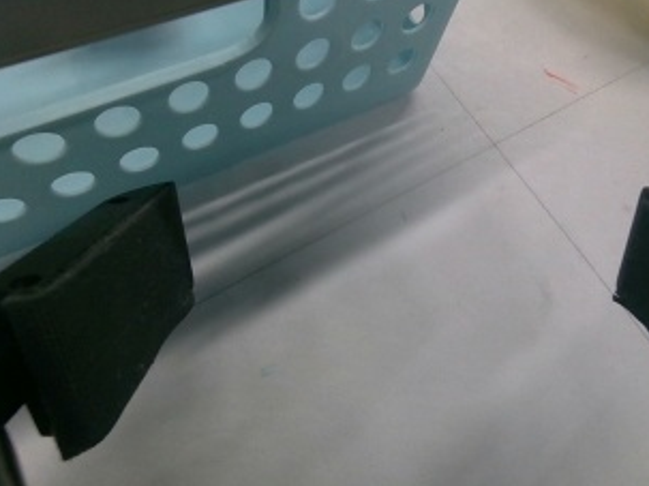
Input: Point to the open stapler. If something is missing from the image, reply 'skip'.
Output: skip
Input: Find the blue basket. Give the pixel, then the depth in centimetres. If something is missing from the image, reply 'skip'.
Output: (x=240, y=86), 10.6 cm
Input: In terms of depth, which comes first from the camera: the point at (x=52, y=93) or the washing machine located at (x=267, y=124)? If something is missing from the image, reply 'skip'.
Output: skip
